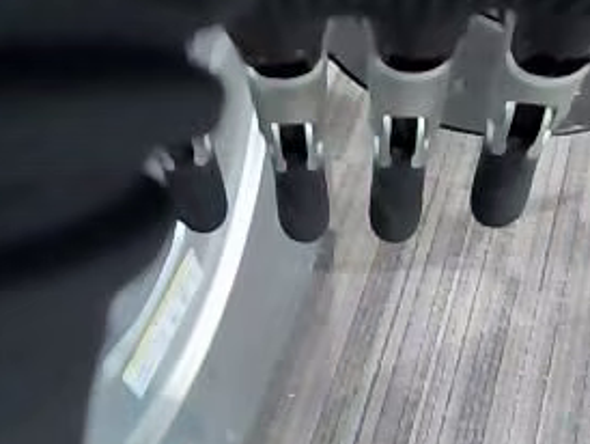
Looking at this photo, what's the depth of the spot at (125, 253)?
(A) 79 mm
(B) 126 mm
Answer: A
Depth check: which is nearer the camera, the spot at (578, 343) or the spot at (220, 100)?
(A) the spot at (220, 100)
(B) the spot at (578, 343)
Answer: A
I'd like the distance from the camera to the spot at (563, 18).
(A) 202 mm
(B) 426 mm
(C) 45 mm
(D) 96 mm
Answer: D
Are the camera and the spot at (522, 378) separated by more than 290 mm?
(A) Yes
(B) No
Answer: A
Give the depth of the spot at (399, 44) relative to the camera.
(A) 76 mm
(B) 357 mm
(C) 127 mm
(D) 213 mm
Answer: C
Distance of the spot at (181, 44) from the lens?
(A) 75 mm
(B) 36 mm
Answer: A
how far the spot at (399, 44) from the spot at (220, 100)
(A) 34 mm
(B) 54 mm
(C) 87 mm
(D) 141 mm
Answer: B
